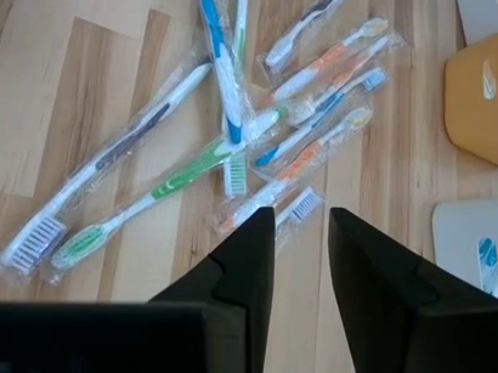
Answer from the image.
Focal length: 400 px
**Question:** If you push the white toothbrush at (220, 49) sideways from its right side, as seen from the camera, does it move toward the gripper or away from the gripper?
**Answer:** Away from the gripper

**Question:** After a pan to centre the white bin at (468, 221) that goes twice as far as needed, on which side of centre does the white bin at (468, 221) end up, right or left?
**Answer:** Left

